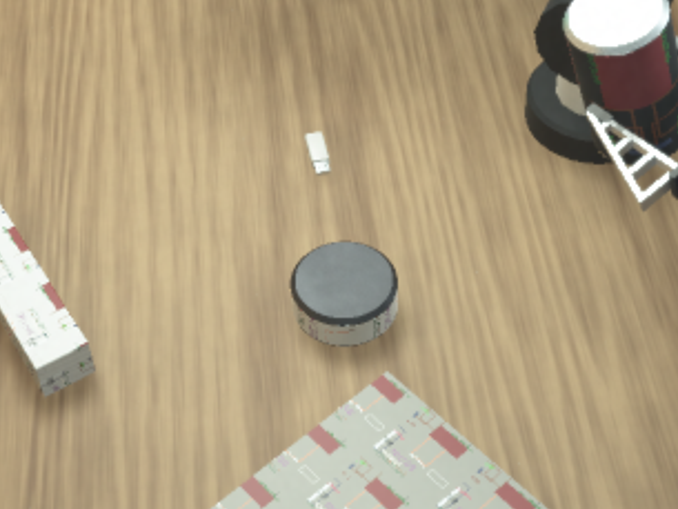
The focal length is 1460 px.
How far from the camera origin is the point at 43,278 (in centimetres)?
116.0

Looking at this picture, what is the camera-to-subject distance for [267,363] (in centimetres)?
114.8

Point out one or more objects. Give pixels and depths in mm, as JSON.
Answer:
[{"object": "can", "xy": [630, 63], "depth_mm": 924}, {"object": "box", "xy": [14, 283], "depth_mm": 1158}]

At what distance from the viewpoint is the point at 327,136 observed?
1.305 metres

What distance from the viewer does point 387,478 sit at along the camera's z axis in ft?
3.491

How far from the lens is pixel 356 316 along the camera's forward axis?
1131mm

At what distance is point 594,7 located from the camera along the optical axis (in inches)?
37.00

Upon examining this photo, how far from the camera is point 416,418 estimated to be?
109.6cm

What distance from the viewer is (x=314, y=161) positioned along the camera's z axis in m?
1.273
